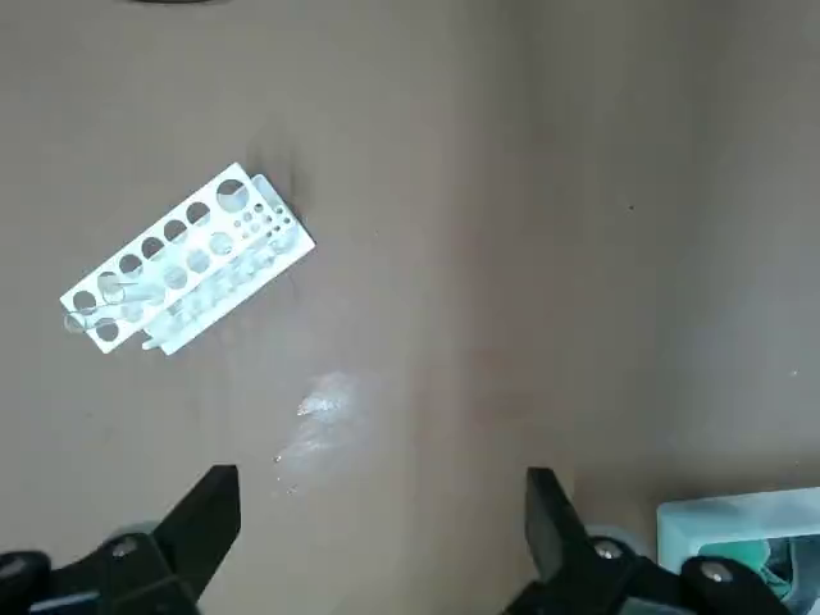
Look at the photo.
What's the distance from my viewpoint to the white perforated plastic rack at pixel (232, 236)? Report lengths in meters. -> 0.47
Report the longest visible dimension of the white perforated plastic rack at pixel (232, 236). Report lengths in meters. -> 0.24
